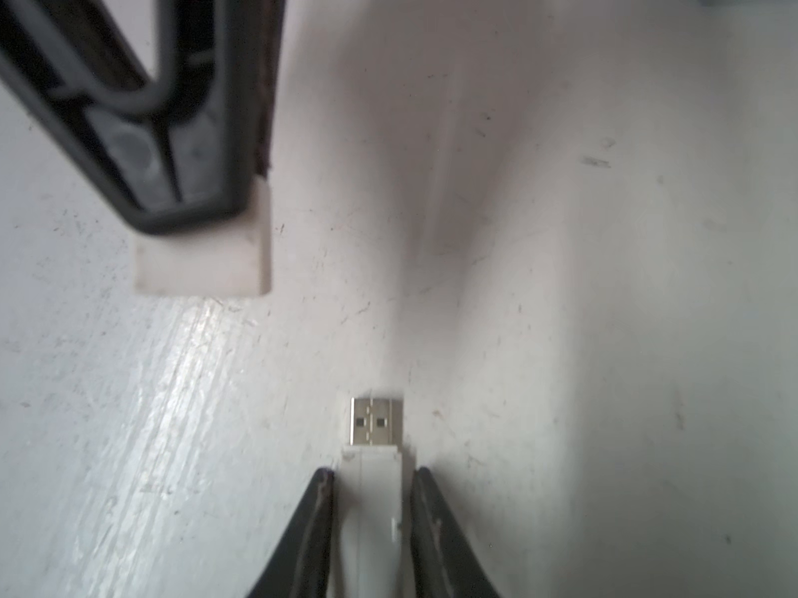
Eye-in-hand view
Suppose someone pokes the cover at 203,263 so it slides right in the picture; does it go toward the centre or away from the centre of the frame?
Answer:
toward the centre
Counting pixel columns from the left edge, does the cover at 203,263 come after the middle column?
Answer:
no
